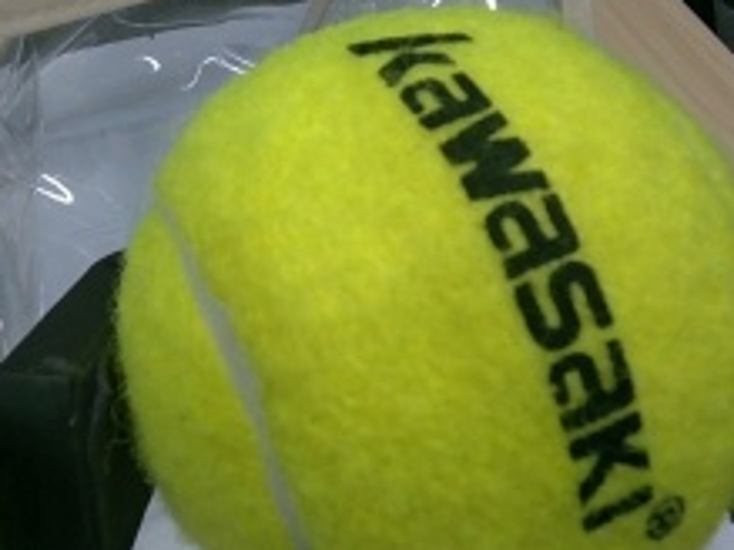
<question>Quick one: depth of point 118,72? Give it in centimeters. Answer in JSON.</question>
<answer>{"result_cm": 38.4}</answer>
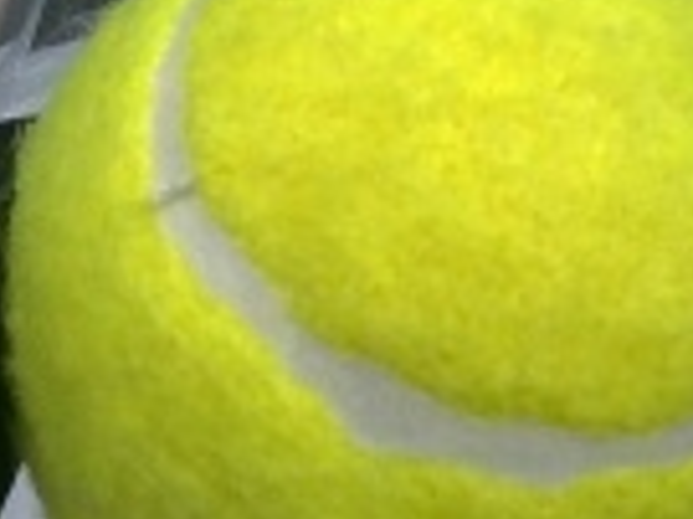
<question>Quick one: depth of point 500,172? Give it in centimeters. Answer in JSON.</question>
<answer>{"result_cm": 6.8}</answer>
